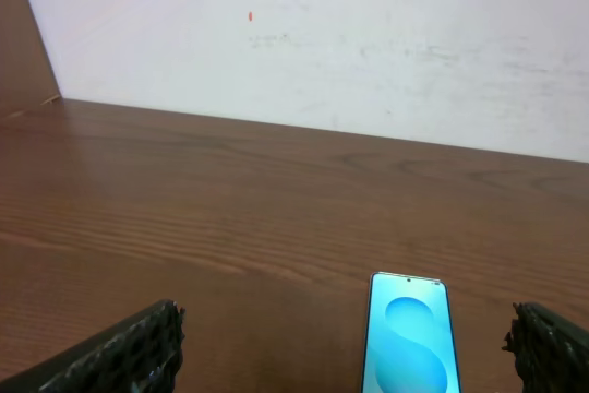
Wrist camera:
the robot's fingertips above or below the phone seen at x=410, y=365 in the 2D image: Above
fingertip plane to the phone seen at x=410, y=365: 10 centimetres
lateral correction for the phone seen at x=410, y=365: Right
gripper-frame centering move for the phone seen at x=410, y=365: Right by 5 centimetres, down by 15 centimetres
